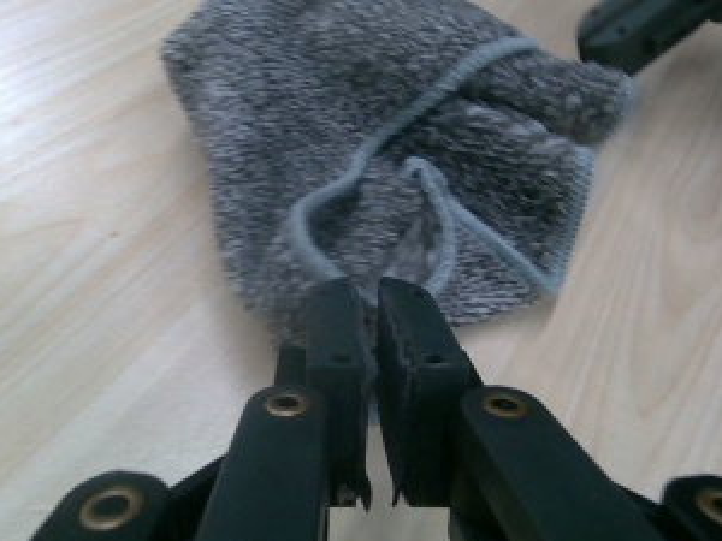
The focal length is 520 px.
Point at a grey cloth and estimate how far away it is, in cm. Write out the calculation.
Position in the image: (398, 131)
Edge pixels: (210, 170), (590, 170)
Apparent size = 590 - 210 = 380 px
Real size ≈ 11.5 cm
Depth = focal length · real size / apparent size = 520 · 11.5 / 380 = 15.7 cm
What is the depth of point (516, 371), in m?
0.149
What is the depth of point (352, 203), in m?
0.161
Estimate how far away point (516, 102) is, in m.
0.163
